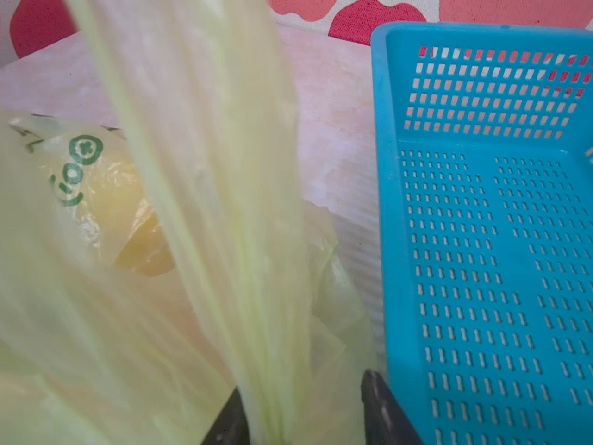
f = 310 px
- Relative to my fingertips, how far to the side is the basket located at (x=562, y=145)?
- Right 275 millimetres
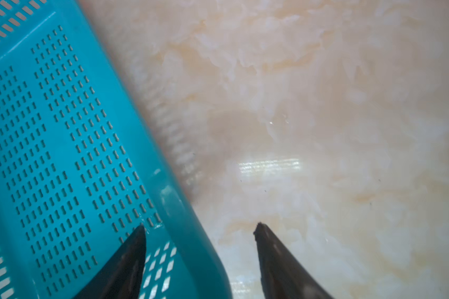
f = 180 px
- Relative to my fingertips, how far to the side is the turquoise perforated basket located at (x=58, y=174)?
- Left 159 millimetres
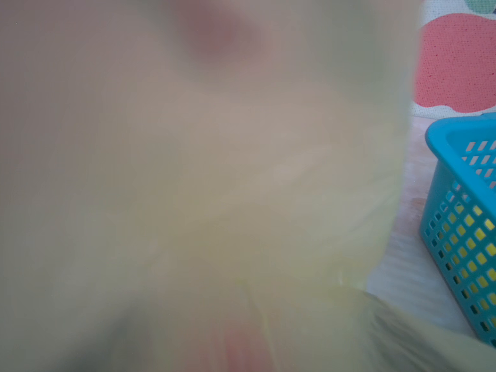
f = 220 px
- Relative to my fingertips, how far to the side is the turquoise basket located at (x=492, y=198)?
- Right 148 millimetres
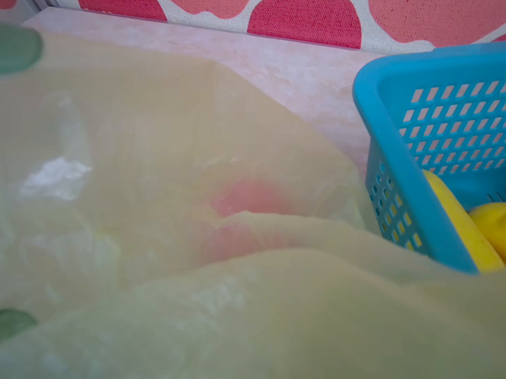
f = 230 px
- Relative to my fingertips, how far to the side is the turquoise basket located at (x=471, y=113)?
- Right 162 millimetres
